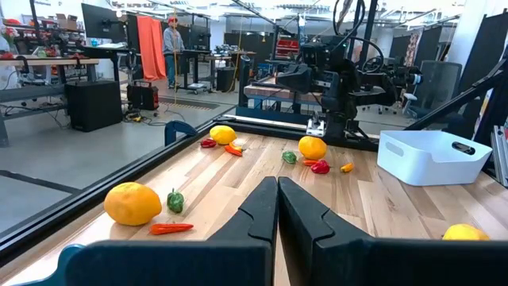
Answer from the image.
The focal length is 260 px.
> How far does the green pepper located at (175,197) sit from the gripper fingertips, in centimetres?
Approx. 32.3 cm
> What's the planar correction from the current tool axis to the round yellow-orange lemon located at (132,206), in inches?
Left: 6.8 in, down: 5.4 in
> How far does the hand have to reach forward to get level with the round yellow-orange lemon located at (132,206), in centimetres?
Approx. 19.4 cm
